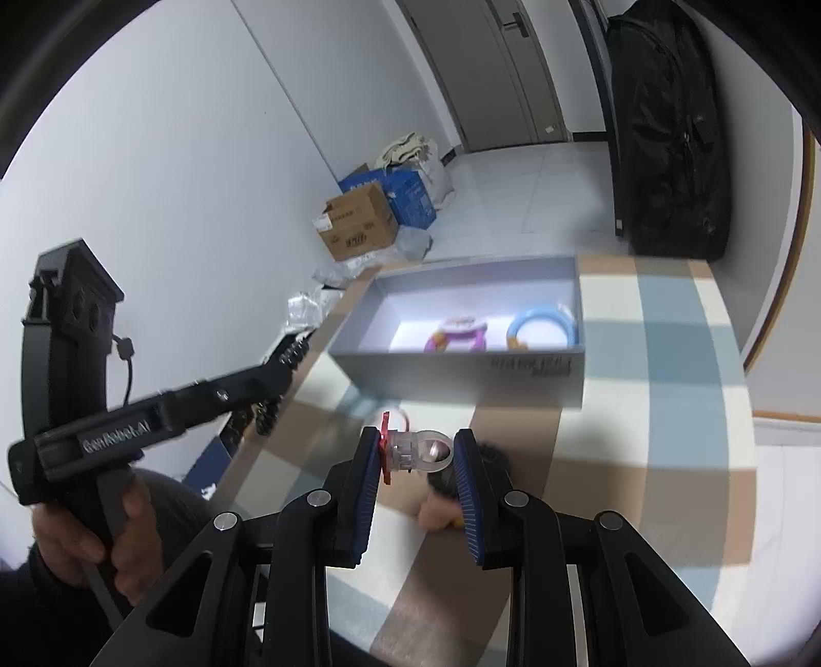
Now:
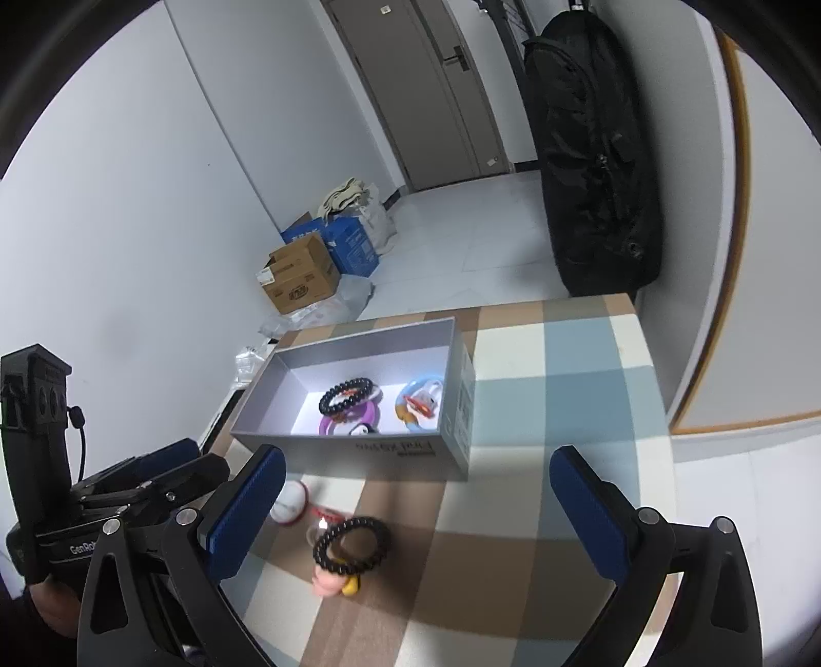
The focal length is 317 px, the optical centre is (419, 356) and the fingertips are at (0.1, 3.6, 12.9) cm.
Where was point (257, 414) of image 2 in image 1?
[356, 335]
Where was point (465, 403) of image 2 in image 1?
[582, 334]
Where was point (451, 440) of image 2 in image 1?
[584, 362]
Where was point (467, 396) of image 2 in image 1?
[582, 329]
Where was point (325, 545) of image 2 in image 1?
[439, 471]
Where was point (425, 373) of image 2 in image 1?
[537, 306]
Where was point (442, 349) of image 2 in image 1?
[559, 281]
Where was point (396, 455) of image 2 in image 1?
[529, 374]
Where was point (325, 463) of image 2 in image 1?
[432, 387]
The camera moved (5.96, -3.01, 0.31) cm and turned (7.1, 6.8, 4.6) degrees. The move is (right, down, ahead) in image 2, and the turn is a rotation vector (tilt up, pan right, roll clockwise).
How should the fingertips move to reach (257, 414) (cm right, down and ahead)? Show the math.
Match in image 1: (356, 335)
Lens distortion: too large to triangulate
Depth by eye ≈ 25.5 cm
Right of the camera ≈ -14.6 cm
Down from the camera ≈ 5.2 cm
Offset = (right, down, depth) - fingertips = (-14.6, 5.2, 25.5) - (0.1, 3.6, 12.9) = (-14.7, 1.6, 12.6) cm
Is that point where the fingertips would close? no
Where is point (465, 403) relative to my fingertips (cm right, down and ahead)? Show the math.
Match in image 1: (582, 334)
Lens distortion: too large to triangulate
Depth by eye ≈ 21.7 cm
Right of the camera = (x - centre x) * depth / focal length = (465 - 419) * 21.7 / 317 = 3.1 cm
Down from the camera = (y - centre y) * depth / focal length = (403 - 356) * 21.7 / 317 = 3.2 cm
Offset = (right, down, depth) - fingertips = (3.1, 3.2, 21.7) - (0.1, 3.6, 12.9) = (3.0, -0.4, 8.8) cm
Is that point where the fingertips would close? no
